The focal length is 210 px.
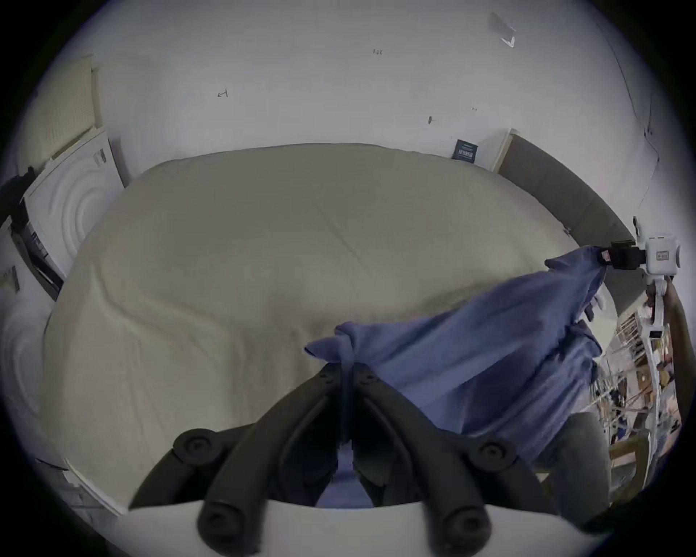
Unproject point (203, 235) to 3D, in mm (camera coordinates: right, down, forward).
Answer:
(-276, -84, 324)

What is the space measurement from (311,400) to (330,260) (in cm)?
25.9

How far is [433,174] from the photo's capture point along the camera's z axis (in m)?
0.669

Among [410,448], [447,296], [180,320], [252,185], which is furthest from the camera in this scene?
[252,185]

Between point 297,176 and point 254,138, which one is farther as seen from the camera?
point 254,138

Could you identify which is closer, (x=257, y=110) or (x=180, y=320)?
(x=180, y=320)

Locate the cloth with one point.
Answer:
(434, 362)

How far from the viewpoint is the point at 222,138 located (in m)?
0.659

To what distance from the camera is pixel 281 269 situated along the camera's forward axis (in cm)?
29.7

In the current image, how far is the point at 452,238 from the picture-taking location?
0.411m

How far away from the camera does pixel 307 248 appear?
0.331m

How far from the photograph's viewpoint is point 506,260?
15.78 inches

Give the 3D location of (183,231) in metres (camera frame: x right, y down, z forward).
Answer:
(-0.335, -0.098, 0.325)

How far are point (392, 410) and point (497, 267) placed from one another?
1.474 ft

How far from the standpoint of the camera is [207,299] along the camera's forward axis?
0.249 m

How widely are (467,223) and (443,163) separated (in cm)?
57.5

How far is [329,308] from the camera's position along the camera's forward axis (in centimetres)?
26.9

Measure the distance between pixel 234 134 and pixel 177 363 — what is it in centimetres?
93.0
